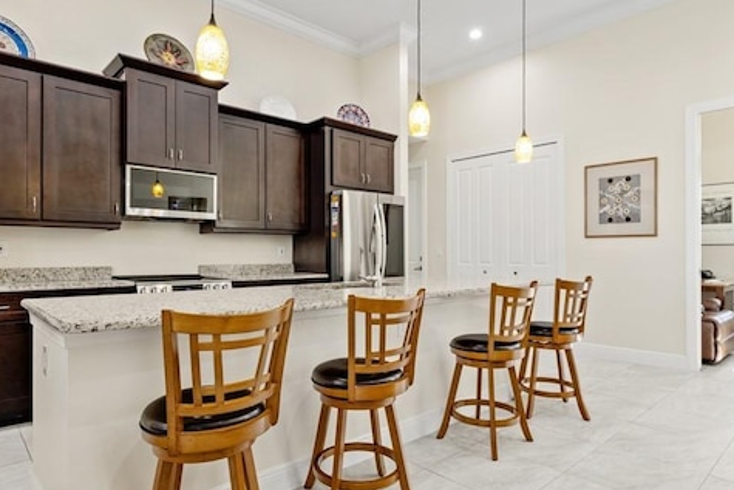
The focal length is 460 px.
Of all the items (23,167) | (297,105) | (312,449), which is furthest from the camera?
(297,105)

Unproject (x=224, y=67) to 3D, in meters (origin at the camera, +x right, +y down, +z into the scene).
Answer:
(-0.74, -0.92, 2.42)

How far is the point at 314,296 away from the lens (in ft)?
7.61

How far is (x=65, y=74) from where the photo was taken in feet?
11.0

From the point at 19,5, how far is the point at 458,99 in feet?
15.4

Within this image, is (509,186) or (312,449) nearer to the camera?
(312,449)

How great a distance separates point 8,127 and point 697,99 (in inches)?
221

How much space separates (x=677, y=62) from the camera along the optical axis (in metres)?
4.48

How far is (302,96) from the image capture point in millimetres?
5253

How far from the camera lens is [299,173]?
193 inches

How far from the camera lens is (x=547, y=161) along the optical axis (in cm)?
537

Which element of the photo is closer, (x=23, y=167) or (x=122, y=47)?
(x=23, y=167)

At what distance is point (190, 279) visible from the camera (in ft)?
13.2

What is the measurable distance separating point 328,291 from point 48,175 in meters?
2.28

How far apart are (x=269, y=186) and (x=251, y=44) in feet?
4.97

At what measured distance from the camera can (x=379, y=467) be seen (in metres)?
2.26

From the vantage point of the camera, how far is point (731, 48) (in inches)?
165

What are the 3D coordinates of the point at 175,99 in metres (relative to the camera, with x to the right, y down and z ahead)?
(-1.59, -1.20, 3.82)

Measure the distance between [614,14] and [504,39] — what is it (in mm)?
1135

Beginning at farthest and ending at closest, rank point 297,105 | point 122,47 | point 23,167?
1. point 297,105
2. point 122,47
3. point 23,167

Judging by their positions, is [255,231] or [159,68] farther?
[255,231]

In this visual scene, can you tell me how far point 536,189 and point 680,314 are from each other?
194 centimetres

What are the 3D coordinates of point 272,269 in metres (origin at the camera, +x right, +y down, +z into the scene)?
(-1.00, 0.27, 4.89)
